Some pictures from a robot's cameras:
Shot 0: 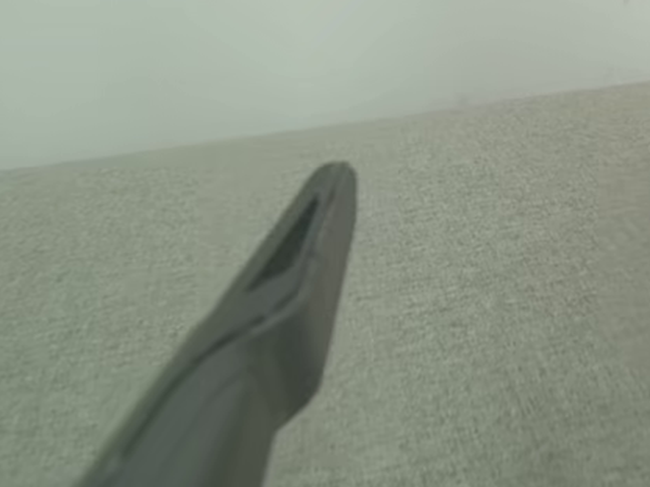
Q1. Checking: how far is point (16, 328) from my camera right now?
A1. ~0.227 m

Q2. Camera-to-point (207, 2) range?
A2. ~0.440 m

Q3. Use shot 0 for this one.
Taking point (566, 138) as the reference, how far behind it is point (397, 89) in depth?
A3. ~0.191 m

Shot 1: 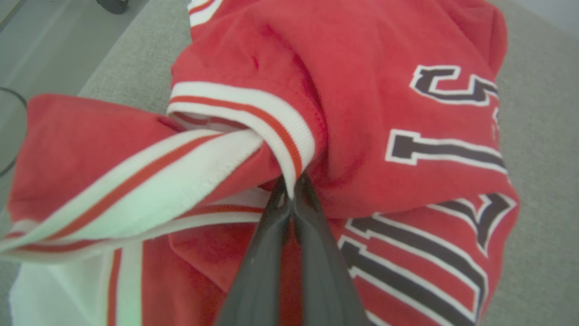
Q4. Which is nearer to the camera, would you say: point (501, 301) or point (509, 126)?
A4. Point (501, 301)

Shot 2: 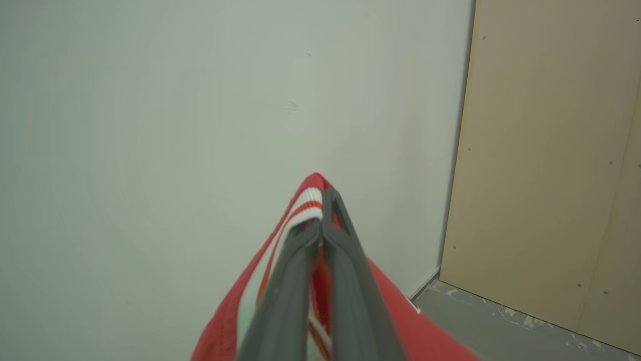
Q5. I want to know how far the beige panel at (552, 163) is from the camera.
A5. ~0.746 m

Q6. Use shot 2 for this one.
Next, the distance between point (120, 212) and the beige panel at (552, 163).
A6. ~1.039 m

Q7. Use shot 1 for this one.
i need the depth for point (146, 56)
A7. ~0.145 m

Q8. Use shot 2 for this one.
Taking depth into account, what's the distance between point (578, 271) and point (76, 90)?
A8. ~1.196 m

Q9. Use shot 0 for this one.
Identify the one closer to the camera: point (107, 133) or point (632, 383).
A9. Point (632, 383)

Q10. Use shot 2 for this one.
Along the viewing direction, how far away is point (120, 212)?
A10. ~0.264 m

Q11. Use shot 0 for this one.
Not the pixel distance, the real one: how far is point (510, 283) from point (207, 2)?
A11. ~0.300 m

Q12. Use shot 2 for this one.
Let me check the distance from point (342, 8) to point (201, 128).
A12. ~0.324 m

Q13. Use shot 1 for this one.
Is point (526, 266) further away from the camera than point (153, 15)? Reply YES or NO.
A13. NO

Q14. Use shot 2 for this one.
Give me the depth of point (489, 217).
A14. ~0.881 m

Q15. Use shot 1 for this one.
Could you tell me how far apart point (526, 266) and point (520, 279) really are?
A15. ~0.009 m

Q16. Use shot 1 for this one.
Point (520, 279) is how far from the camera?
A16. ~0.124 m

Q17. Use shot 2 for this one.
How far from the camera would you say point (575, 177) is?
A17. ~0.713 m

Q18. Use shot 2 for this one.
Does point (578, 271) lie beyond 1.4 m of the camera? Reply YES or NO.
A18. NO

